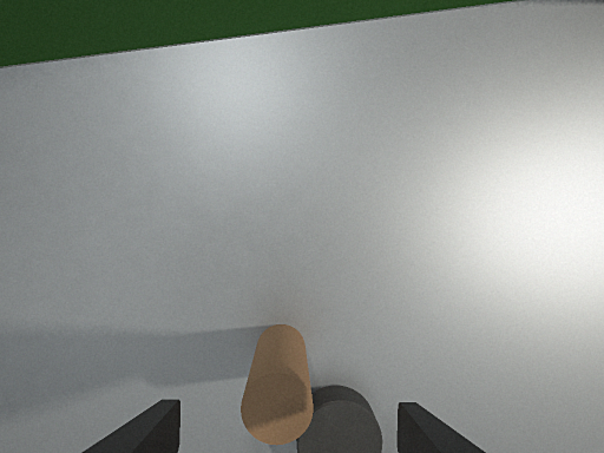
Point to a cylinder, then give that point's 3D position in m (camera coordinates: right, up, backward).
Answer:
(277, 387), at (-0.010, -0.069, -0.168)

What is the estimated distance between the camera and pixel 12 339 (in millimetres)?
244

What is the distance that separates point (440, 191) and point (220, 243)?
0.474 ft

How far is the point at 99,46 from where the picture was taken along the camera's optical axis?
1177 mm

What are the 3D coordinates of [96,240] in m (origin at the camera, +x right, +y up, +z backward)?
(-0.128, -0.008, -0.245)

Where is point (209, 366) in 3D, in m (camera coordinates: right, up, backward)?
(-0.058, -0.088, -0.248)

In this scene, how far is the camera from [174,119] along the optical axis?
0.247 metres

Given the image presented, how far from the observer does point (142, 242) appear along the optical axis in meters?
0.246

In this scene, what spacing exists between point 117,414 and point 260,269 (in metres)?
0.127

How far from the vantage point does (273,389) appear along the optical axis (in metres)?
0.167

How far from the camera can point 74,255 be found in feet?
0.804

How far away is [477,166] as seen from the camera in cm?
25.3

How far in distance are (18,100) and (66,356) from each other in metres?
0.161

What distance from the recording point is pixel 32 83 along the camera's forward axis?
0.799 feet

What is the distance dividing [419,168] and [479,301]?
0.309 feet
